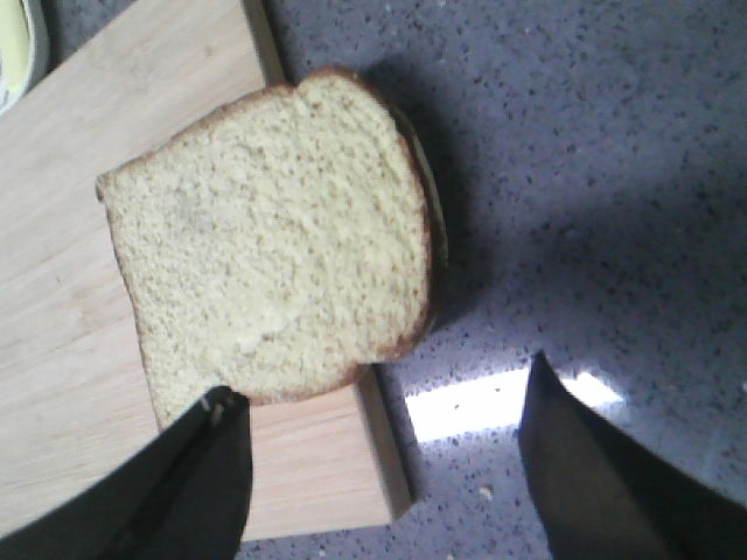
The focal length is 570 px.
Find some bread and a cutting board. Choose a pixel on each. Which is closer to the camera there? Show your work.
Bread: pixel (278, 232), depth: about 20.5 cm
Cutting board: pixel (167, 63), depth: about 25.4 cm
Comparison: 20.5 < 25.4
Answer: bread
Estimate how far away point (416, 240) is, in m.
0.182
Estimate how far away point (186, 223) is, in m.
0.228
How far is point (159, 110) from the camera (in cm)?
25.8
